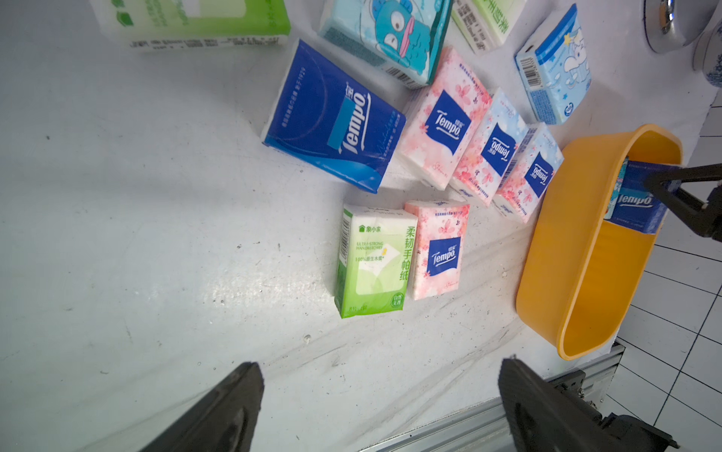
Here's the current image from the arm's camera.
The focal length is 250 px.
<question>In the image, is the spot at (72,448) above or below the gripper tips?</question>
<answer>Below.</answer>
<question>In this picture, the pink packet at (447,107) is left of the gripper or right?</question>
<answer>Right.</answer>
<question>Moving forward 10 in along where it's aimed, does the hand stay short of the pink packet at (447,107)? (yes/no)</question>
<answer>No.</answer>
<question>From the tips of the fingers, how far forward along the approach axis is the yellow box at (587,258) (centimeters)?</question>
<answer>About 13.5 cm.</answer>
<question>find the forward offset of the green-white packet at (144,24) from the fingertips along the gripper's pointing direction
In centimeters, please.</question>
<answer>About 6.1 cm.</answer>
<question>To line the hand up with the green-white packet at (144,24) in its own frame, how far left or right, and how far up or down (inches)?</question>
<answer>Left 3.5 in; up 4.3 in.</answer>
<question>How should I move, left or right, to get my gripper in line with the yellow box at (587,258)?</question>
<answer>Right.</answer>
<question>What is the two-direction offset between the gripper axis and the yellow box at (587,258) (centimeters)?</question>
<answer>Right 20.3 cm; down 4.3 cm.</answer>
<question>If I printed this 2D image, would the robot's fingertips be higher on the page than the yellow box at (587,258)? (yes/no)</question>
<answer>No.</answer>
